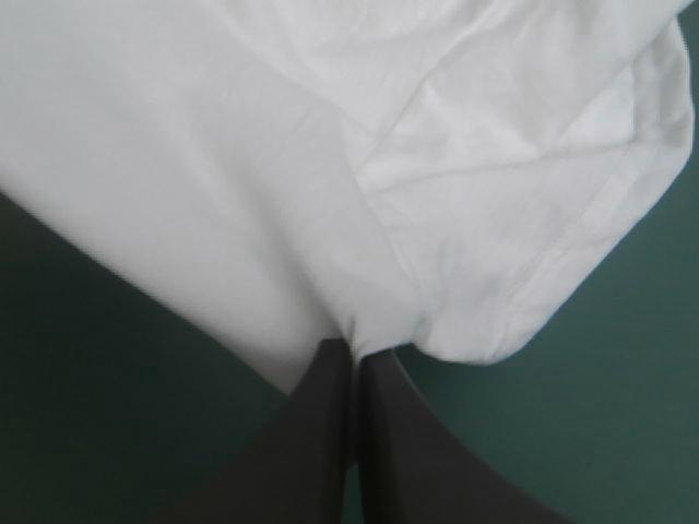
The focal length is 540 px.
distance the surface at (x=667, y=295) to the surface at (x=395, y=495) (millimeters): 176
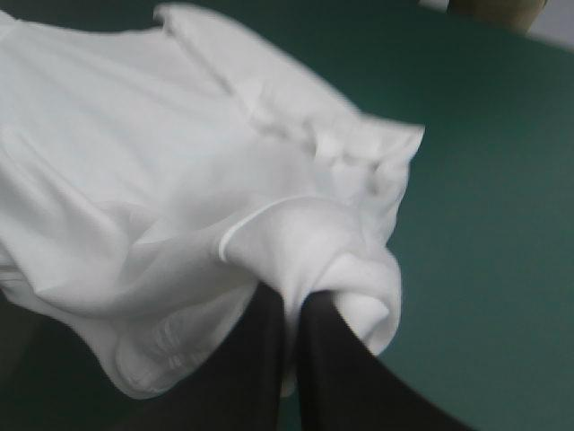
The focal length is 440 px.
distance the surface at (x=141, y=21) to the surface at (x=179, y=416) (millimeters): 634
